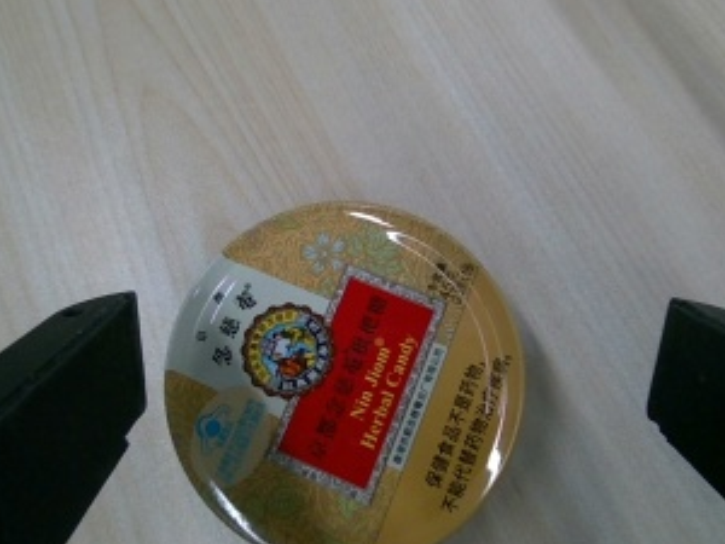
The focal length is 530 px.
Query: Which is at less depth: the point at column 511, row 155 or the point at column 390, row 373?
Result: the point at column 390, row 373
Query: What's the camera depth reading for the round candy tin near column 346, row 380?
Result: ~101 millimeters
Query: Checking: how far is the point at column 457, row 320 from my camera right now?
Result: ~103 millimeters
Query: Which is further into the scene, the point at column 542, row 375 or the point at column 380, row 380?
Result: the point at column 542, row 375
Query: Give the depth of the point at column 602, row 129 relative to the camera.
Result: ~134 millimeters
Query: Is the point at column 240, row 334 more distant from the camera than 200 millimeters? (Y/N)
Result: N
